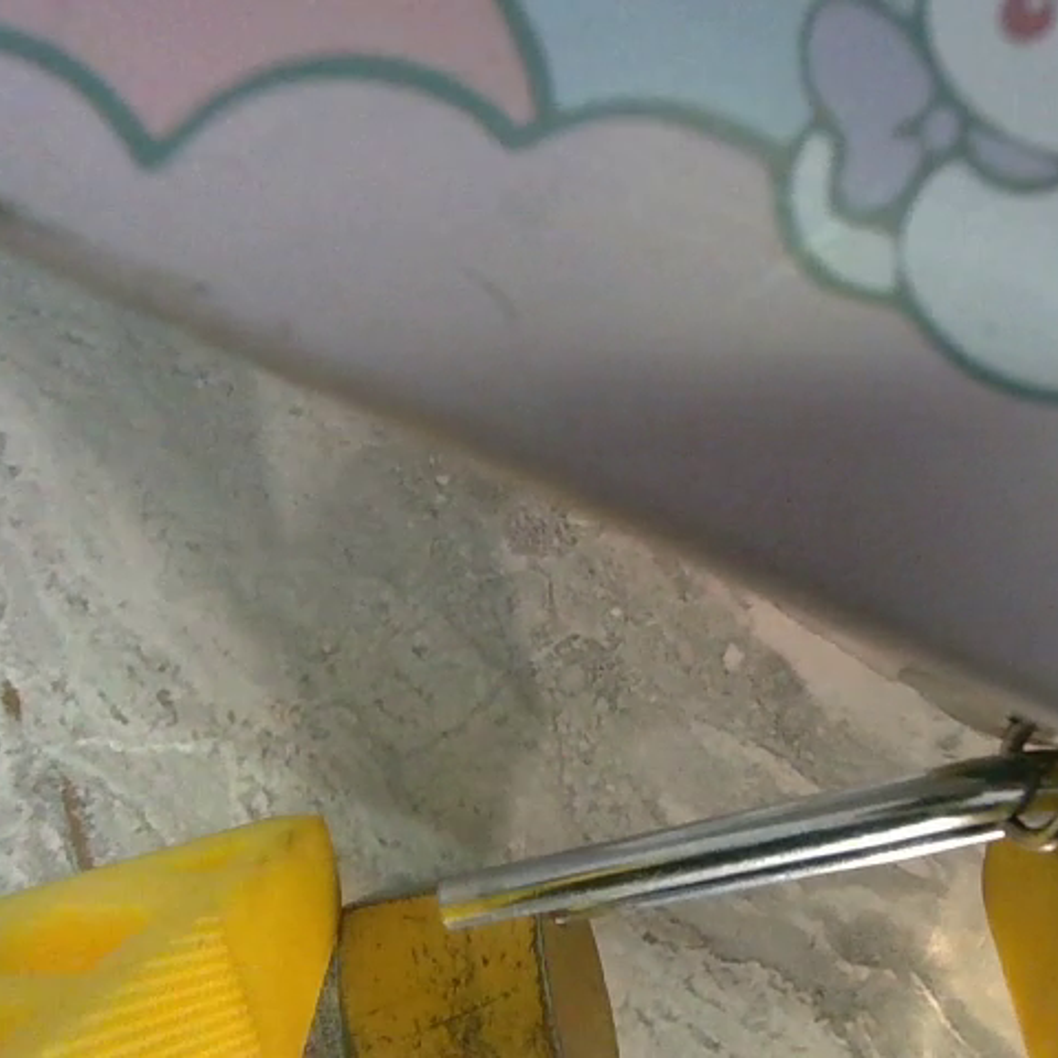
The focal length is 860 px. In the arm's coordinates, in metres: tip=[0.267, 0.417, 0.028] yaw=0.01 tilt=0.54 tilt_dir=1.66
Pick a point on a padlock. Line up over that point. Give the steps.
Padlock: at (448, 984)
Going straight down, the gripper lands at: (663, 855)
Offset right in the image ≈ -0.022 m
Offset up in the image ≈ -0.011 m
Image right, in the arm's axes = (cos(yaw), sin(yaw)) = (cos(0.01), sin(0.01)) = (1.000, 0.010)
Image up, in the arm's axes = (-sin(yaw), cos(yaw)) = (-0.010, 1.000)
Move = offset right × image right + offset up × image up = -0.022 × (1.000, 0.010) + (-0.011) × (-0.010, 1.000) = (-0.022, -0.011) m
Goal = tip + move = (0.267, 0.417) + (-0.022, -0.011) = (0.245, 0.406) m
Distance to move = √((-0.022)² + (-0.011)²) = 0.025 m
Already lined up (within 0.02 m)? 0.025 ≥ 0.02, so no
